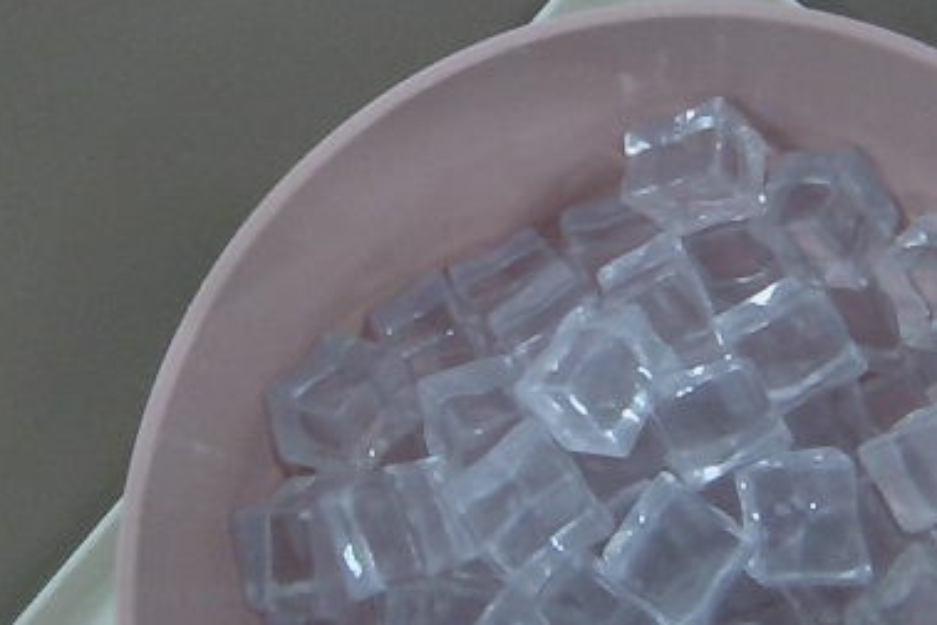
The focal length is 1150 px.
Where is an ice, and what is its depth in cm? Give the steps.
Position in the image: (695, 164)
Edges: (624, 181), (766, 147)
Size in pixels = sqrt((766 - 624)**2 + (181 - 147)**2) = 146 px
True size ~ 3.1 cm
Depth = focal length * true size / size in pixels = 1150 * 3.1 / 146 = 24.4 cm
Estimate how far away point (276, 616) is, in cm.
22.7
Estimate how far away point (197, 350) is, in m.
0.205
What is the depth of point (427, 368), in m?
0.249
